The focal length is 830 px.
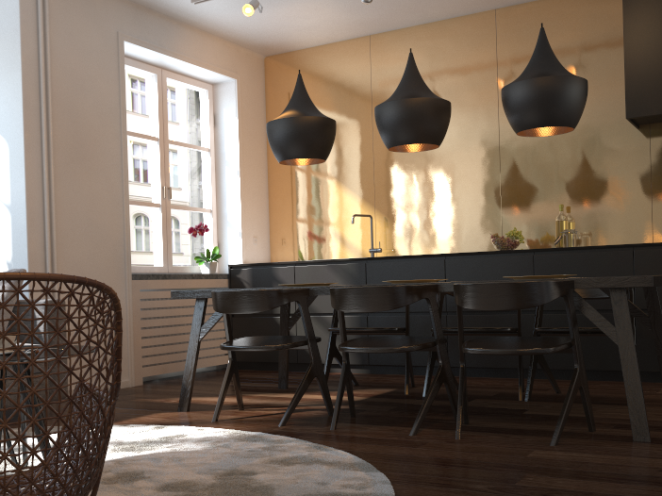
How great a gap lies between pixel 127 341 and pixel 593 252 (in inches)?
127

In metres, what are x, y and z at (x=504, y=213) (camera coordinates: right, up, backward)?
(1.34, 0.26, -6.61)

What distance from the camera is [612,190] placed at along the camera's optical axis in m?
6.24

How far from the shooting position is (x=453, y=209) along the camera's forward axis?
6.80 m

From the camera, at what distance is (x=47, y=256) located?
5200 millimetres

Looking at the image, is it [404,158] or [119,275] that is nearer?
[119,275]

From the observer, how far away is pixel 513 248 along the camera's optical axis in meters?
6.07

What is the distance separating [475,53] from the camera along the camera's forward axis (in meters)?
6.76

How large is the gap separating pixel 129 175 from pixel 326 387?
4792 centimetres

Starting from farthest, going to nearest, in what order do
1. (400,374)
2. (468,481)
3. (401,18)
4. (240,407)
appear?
1. (401,18)
2. (400,374)
3. (240,407)
4. (468,481)

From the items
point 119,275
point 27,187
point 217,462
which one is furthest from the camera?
point 119,275

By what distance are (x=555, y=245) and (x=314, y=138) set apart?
250cm

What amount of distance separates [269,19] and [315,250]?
1.99m

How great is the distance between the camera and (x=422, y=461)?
3151 mm

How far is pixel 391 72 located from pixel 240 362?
2.73 m

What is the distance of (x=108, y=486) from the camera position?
2782 mm

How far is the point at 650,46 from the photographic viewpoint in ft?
18.7

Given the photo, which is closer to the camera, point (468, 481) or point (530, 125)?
point (468, 481)

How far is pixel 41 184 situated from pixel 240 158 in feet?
7.55

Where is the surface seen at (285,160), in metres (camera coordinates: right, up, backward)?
(-0.28, 0.52, -5.05)

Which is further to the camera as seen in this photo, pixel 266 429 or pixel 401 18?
pixel 401 18

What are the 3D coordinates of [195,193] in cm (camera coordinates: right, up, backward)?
(-872, 349, -5349)

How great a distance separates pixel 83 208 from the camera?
5549mm
